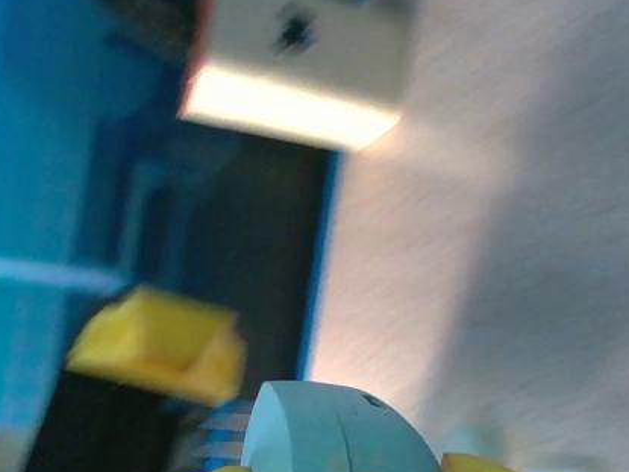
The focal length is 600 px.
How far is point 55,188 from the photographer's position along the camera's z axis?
0.716 meters

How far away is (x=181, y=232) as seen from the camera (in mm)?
760

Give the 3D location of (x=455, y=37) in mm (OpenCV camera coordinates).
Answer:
(124, -173, 524)

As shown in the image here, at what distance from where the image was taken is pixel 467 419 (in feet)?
1.305

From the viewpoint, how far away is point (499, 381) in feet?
1.223

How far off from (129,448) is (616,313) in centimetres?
24.0

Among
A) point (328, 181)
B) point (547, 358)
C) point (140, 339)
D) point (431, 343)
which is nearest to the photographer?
point (140, 339)

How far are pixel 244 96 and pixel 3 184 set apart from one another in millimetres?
319

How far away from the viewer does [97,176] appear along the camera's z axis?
732 millimetres

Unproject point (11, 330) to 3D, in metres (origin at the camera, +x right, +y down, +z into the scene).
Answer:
(-0.349, 0.109, 0.694)

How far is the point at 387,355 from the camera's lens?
0.535 m

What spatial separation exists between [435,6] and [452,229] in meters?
0.238

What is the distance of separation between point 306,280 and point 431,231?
0.337 meters

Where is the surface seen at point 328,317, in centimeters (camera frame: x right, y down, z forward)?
(1.7, 9.8, 70.6)

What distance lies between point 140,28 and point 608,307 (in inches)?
21.06

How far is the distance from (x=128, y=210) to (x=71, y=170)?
0.077 metres

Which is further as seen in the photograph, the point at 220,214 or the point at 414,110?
the point at 220,214

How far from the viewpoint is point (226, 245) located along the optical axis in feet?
2.553

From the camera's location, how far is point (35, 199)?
2.328ft

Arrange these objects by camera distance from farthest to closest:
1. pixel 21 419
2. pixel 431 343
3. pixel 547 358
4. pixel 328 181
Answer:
pixel 328 181 > pixel 21 419 > pixel 431 343 > pixel 547 358

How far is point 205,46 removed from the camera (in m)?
0.548

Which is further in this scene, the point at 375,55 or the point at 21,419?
the point at 21,419

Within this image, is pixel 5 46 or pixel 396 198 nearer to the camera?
pixel 396 198
